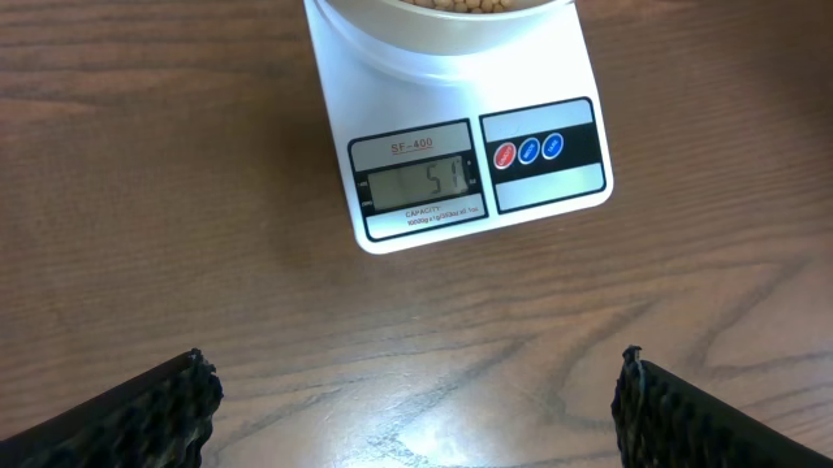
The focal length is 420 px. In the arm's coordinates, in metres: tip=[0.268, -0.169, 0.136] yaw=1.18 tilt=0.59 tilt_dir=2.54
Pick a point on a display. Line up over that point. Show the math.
Display: at (426, 181)
Spot straight below the gripper: (383, 324)
Offset right in the picture ≈ 0.020 m
Offset up in the picture ≈ 0.077 m
Picture right, in the arm's axes = (cos(yaw), sin(yaw)) = (cos(1.18), sin(1.18)) = (0.381, 0.925)
Picture up, in the arm's axes = (-sin(yaw), cos(yaw)) = (-0.925, 0.381)
Move = offset right × picture right + offset up × picture up = 0.020 × (0.381, 0.925) + 0.077 × (-0.925, 0.381) = (-0.064, 0.048) m
Goal = tip + move = (0.268, -0.169) + (-0.064, 0.048) = (0.204, -0.121) m
Distance to move = √((-0.064)² + 0.048²) = 0.080 m
Lined up before the move (within 0.02 m)? 0.080 ≥ 0.02, so no
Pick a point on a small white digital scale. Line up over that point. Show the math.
Small white digital scale: at (470, 137)
Spot straight below the gripper: (383, 324)
Offset right in the picture ≈ 0.044 m
Offset up in the picture ≈ 0.101 m
Picture right, in the arm's axes = (cos(yaw), sin(yaw)) = (cos(1.18), sin(1.18)) = (0.381, 0.925)
Picture up, in the arm's axes = (-sin(yaw), cos(yaw)) = (-0.925, 0.381)
Move = offset right × picture right + offset up × picture up = 0.044 × (0.381, 0.925) + 0.101 × (-0.925, 0.381) = (-0.077, 0.079) m
Goal = tip + move = (0.268, -0.169) + (-0.077, 0.079) = (0.191, -0.090) m
Distance to move = √((-0.077)² + 0.079²) = 0.110 m
Lined up before the move (within 0.02 m)? 0.110 ≥ 0.02, so no
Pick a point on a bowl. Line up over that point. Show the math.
Bowl: at (423, 30)
Spot straight below the gripper: (383, 324)
Offset right in the picture ≈ 0.009 m
Offset up in the picture ≈ 0.120 m
Picture right, in the arm's axes = (cos(yaw), sin(yaw)) = (cos(1.18), sin(1.18)) = (0.381, 0.925)
Picture up, in the arm's axes = (-sin(yaw), cos(yaw)) = (-0.925, 0.381)
Move = offset right × picture right + offset up × picture up = 0.009 × (0.381, 0.925) + 0.120 × (-0.925, 0.381) = (-0.108, 0.054) m
Goal = tip + move = (0.268, -0.169) + (-0.108, 0.054) = (0.160, -0.115) m
Distance to move = √((-0.108)² + 0.054²) = 0.121 m
Lined up before the move (within 0.02 m)? 0.121 ≥ 0.02, so no
